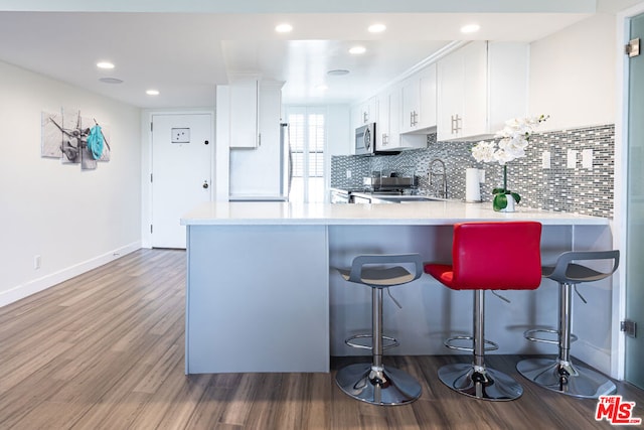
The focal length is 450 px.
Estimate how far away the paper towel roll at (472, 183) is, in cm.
384.0
